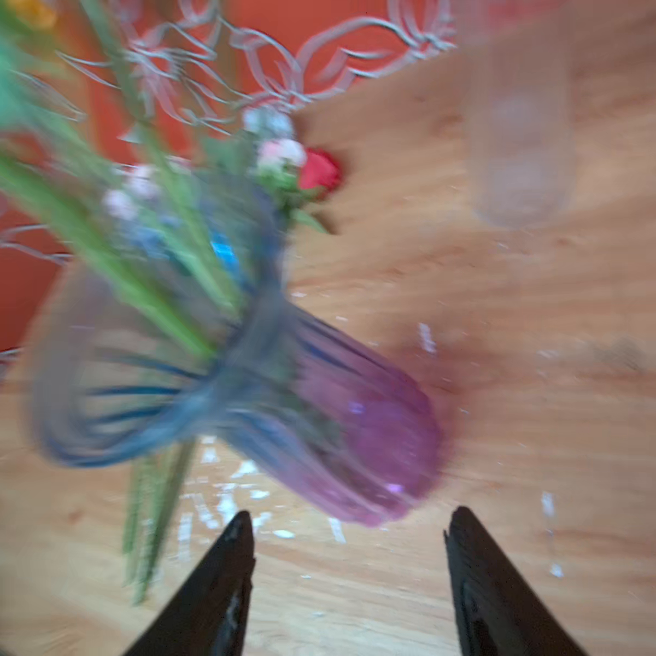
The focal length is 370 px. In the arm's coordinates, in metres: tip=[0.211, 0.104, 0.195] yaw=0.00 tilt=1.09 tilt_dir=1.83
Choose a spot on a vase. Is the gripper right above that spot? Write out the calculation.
Vase: at (309, 404)
Going straight down, the gripper lands at: (475, 546)
Offset right in the picture ≈ -0.038 m
Offset up in the picture ≈ 0.049 m
Picture right, in the arm's axes = (cos(yaw), sin(yaw)) = (cos(0.00), sin(0.00)) = (1.000, 0.000)
Picture up, in the arm's axes = (-sin(yaw), cos(yaw)) = (0.000, 1.000)
Move = offset right · picture right + offset up · picture up = -0.038 · (1.000, 0.000) + 0.049 · (0.000, 1.000) = (-0.038, 0.049) m
Goal = tip + move = (0.211, 0.104) + (-0.038, 0.049) = (0.173, 0.153) m
Distance to move = √((-0.038)² + 0.049²) = 0.062 m
Lined up (within 0.02 m)? 0.062 ≥ 0.02, so no
